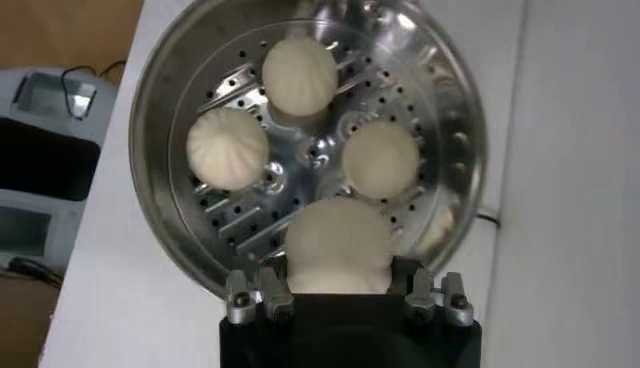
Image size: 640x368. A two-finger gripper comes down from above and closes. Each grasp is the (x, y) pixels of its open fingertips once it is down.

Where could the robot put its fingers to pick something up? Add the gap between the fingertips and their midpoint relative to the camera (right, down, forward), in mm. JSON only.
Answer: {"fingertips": [[254, 71], [342, 92]], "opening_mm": 90, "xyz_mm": [-24, -106, 331]}

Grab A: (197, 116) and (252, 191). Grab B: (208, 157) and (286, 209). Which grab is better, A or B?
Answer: A

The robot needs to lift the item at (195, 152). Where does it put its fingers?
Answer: [[218, 106], [244, 195]]

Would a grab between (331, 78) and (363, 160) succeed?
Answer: No

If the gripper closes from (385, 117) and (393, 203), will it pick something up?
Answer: Yes

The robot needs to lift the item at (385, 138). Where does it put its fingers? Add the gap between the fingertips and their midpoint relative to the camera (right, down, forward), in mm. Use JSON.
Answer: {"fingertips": [[357, 121], [396, 202]], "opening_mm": 90, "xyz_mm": [54, -26, 336]}

